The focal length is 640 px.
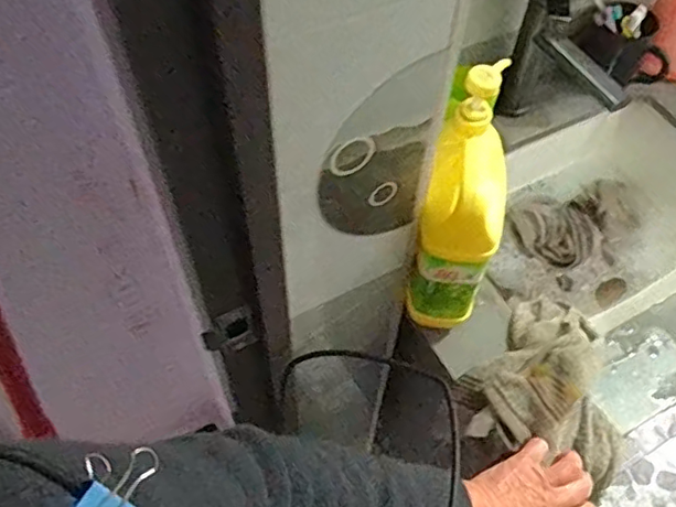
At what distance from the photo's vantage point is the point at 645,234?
35.30 inches

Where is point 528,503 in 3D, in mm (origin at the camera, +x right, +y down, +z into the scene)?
(166, 218, 547)

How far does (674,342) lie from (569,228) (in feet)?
0.814

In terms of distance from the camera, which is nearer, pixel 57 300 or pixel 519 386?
pixel 519 386

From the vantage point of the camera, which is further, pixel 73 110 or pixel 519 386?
pixel 519 386

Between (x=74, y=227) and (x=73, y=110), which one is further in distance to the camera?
(x=74, y=227)

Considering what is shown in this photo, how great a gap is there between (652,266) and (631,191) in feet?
0.452

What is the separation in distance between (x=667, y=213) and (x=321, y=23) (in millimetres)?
774

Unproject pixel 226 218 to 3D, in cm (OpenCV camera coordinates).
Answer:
(-7.4, -2.3, 42.9)

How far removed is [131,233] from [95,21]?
440 millimetres

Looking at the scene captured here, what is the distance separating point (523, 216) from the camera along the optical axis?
0.896m

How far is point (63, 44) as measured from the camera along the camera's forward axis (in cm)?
40.7

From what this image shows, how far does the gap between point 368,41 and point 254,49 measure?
96 mm

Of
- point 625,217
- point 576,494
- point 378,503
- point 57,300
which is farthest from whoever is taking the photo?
point 625,217

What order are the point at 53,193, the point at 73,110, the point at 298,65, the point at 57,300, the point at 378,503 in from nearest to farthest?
the point at 298,65
the point at 378,503
the point at 73,110
the point at 53,193
the point at 57,300

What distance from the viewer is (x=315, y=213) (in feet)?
1.581

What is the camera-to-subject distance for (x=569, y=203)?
0.910m

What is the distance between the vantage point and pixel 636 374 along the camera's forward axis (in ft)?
2.165

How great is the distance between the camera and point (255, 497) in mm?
368

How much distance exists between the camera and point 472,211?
513 mm

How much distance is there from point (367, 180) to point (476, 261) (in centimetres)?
14.0

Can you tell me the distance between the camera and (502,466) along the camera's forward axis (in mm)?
575

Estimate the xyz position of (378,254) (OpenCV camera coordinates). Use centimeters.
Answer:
(3.7, 0.1, 57.3)
